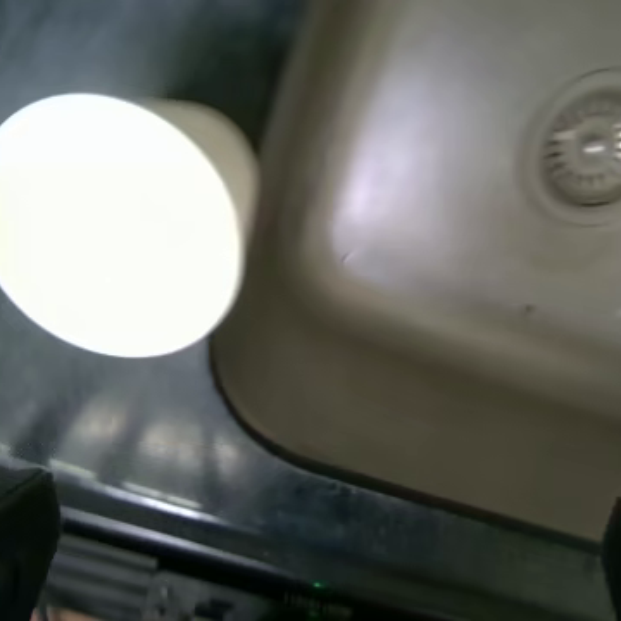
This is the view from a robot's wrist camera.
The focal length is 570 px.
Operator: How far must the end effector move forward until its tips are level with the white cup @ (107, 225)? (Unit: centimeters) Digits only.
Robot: 8.0
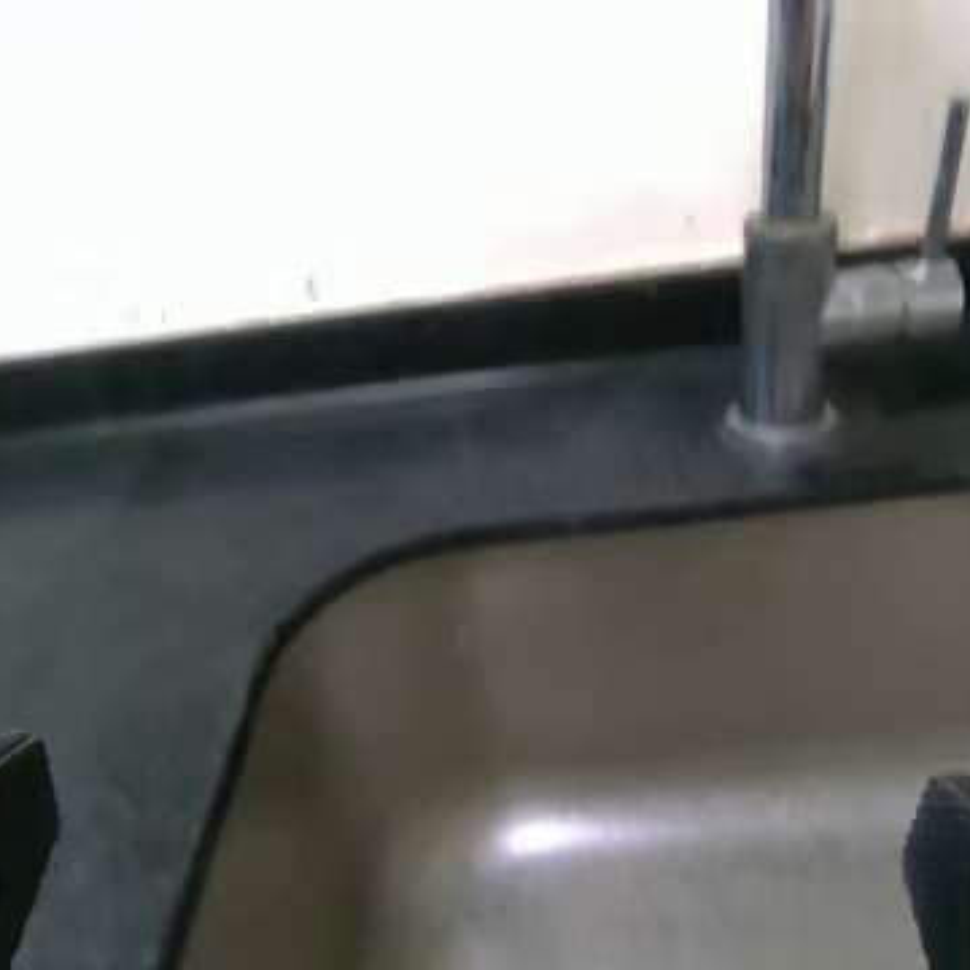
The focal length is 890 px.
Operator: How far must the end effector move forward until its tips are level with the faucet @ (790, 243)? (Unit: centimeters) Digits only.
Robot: 29.8
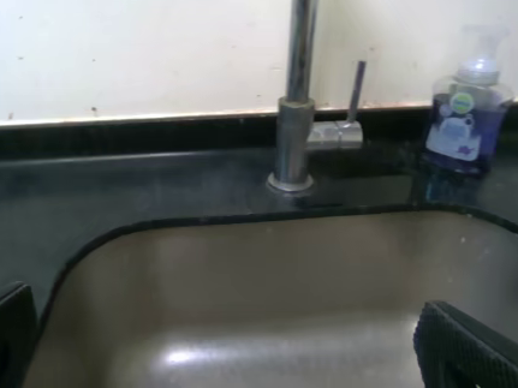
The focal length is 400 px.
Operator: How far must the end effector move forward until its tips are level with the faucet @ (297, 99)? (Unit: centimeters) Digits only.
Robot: 31.9
